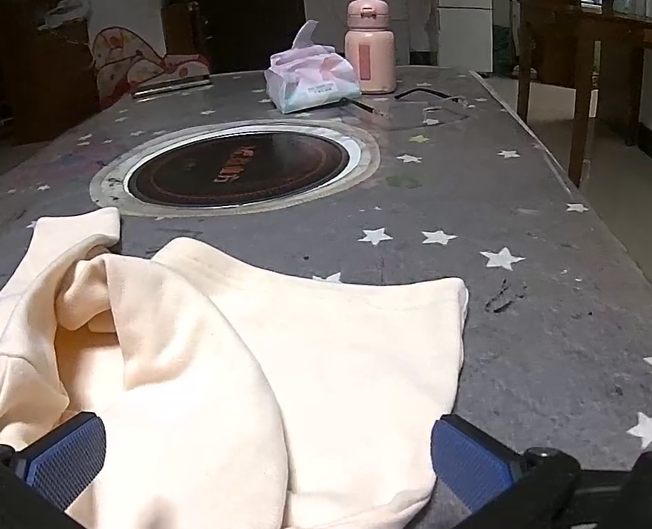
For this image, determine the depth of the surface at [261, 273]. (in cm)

About 33.8 cm

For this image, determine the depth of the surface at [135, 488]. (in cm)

About 18.4 cm

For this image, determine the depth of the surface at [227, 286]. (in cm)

About 33.1 cm

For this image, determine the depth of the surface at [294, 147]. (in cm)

About 60.7 cm

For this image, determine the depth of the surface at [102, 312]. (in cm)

About 27.4 cm

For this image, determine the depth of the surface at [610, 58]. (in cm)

About 283.6 cm

